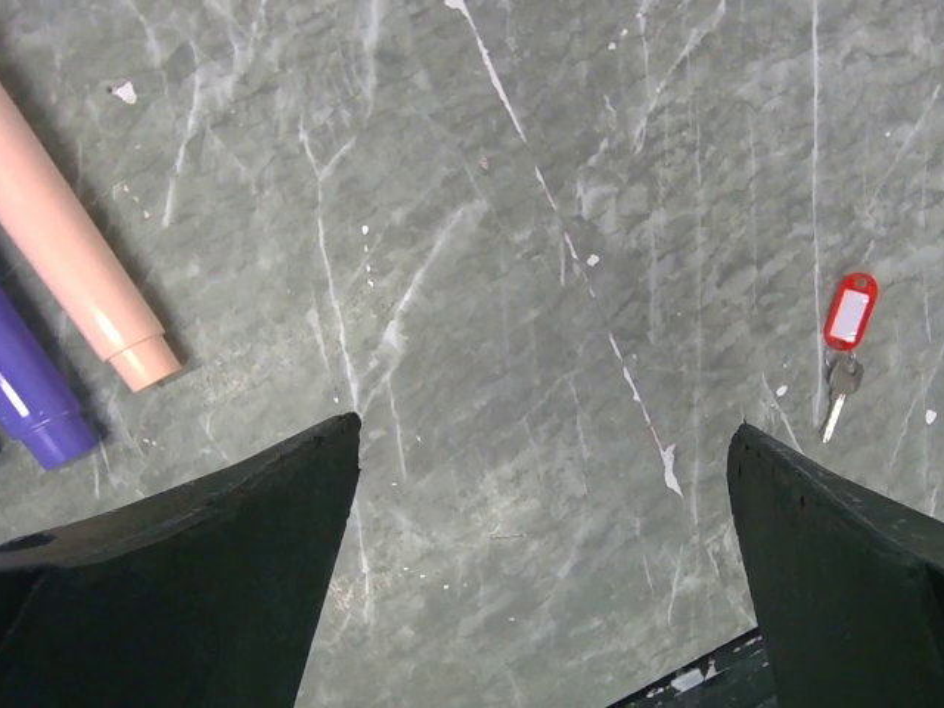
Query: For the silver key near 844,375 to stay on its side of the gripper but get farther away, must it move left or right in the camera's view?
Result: right
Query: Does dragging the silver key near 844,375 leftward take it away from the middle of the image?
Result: no
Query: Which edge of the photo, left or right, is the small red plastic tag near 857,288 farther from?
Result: left
